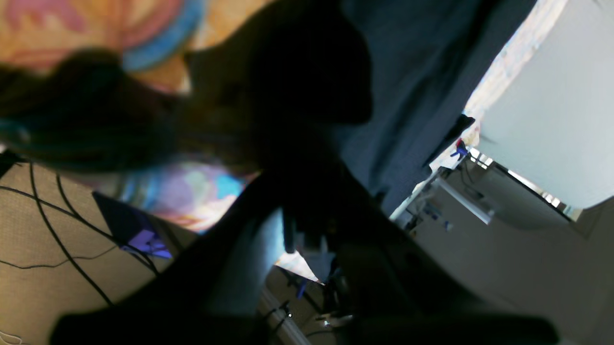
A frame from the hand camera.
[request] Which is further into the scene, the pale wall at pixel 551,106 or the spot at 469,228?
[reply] spot at 469,228
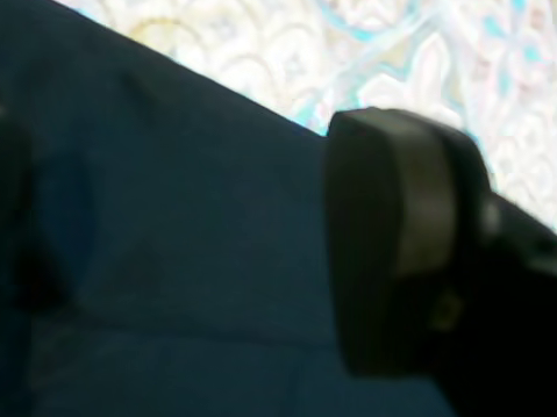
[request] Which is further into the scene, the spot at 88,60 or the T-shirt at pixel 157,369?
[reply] T-shirt at pixel 157,369
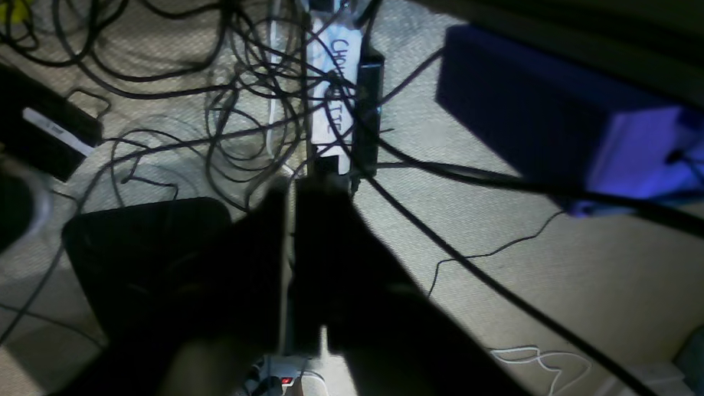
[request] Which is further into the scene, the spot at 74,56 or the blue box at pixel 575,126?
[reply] spot at 74,56
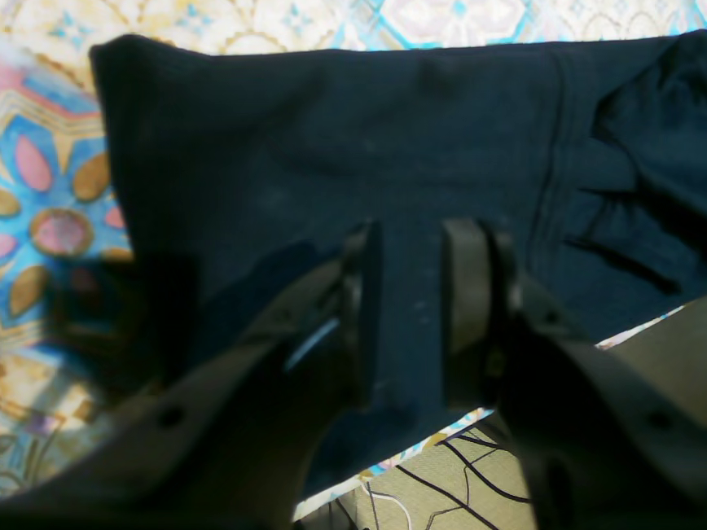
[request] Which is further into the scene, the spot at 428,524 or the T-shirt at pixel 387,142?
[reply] spot at 428,524
